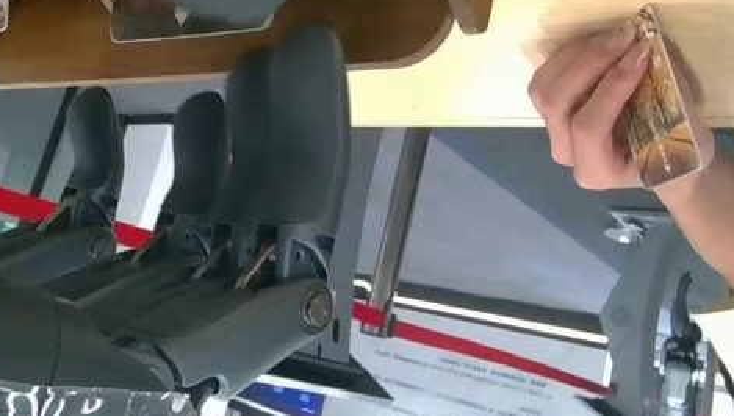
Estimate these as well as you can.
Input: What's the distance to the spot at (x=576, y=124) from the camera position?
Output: 40.1 centimetres
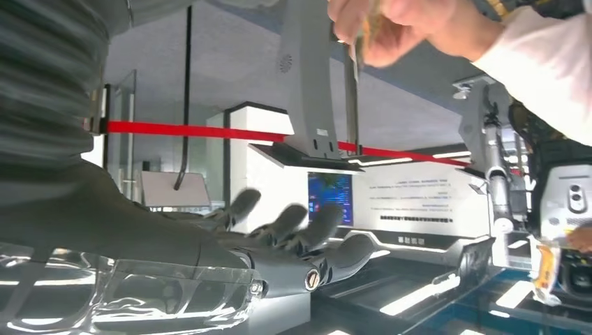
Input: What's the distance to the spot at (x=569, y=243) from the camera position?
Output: 151.9 centimetres
